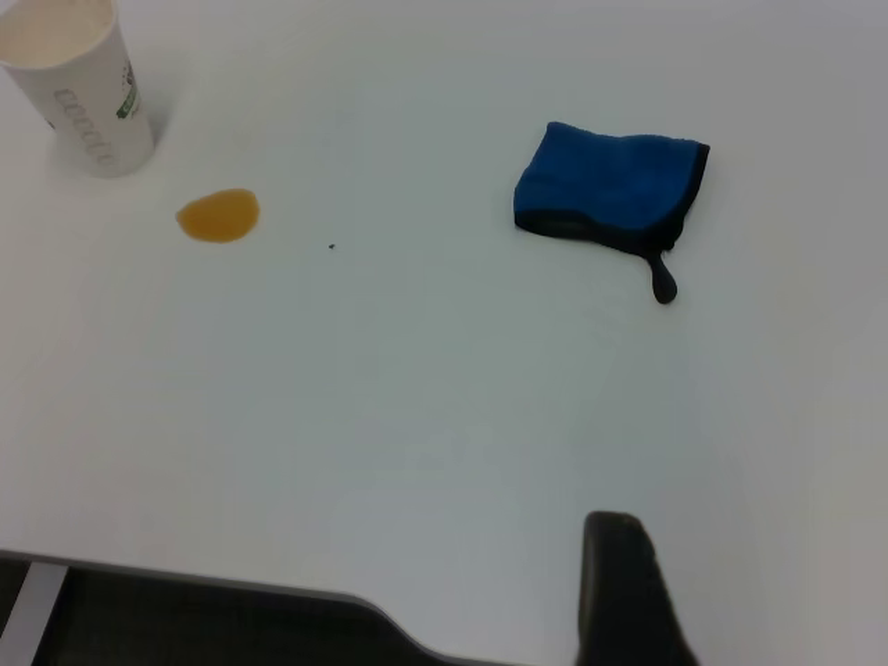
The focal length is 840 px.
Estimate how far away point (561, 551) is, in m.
0.47
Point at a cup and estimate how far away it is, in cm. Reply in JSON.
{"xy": [85, 92], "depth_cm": 56.2}
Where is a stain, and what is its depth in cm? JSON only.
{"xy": [218, 215], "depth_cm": 62.5}
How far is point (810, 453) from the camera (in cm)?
49.5
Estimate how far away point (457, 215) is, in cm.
61.0
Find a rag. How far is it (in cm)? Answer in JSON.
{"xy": [604, 188], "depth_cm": 59.8}
